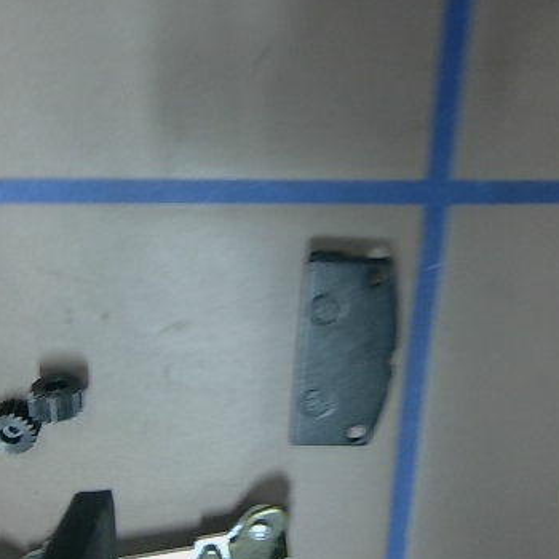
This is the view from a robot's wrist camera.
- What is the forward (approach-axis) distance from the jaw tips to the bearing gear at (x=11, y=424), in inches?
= 5.8
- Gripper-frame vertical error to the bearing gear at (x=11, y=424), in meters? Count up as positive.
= -0.038
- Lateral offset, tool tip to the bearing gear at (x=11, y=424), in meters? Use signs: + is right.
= -0.126
